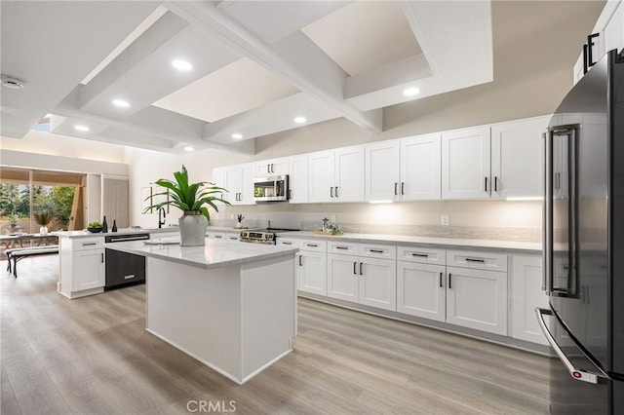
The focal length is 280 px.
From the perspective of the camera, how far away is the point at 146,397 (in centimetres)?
193

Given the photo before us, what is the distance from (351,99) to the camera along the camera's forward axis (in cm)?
299

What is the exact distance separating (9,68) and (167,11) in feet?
4.38

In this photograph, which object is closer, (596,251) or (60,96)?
(596,251)

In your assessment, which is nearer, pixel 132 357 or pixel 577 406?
pixel 577 406

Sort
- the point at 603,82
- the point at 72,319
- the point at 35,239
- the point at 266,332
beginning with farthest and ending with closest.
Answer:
the point at 35,239, the point at 72,319, the point at 266,332, the point at 603,82

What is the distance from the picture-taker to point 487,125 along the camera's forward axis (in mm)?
2980

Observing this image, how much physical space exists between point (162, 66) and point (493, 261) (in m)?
3.48

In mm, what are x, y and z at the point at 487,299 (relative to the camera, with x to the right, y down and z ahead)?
(1709, 900, 2711)

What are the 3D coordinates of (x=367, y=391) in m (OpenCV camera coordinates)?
(0.40, 1.33, 2.00)

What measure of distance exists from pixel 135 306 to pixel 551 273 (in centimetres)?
451

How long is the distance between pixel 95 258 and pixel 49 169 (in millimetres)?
5245

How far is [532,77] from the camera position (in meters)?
2.96

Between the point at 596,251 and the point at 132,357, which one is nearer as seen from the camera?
the point at 596,251

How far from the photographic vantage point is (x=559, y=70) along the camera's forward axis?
283 centimetres

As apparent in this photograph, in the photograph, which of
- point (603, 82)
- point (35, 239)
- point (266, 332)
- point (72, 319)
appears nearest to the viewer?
point (603, 82)

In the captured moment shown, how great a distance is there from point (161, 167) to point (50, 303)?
4617mm

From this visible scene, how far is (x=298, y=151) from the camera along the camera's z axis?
4996mm

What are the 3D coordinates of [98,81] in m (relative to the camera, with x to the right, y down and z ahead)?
(-2.21, -1.31, 2.88)

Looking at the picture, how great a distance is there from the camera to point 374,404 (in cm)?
186

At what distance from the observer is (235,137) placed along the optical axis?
14.9 feet

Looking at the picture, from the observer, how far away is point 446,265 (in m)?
2.92

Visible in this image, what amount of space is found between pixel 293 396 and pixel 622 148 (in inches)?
85.7
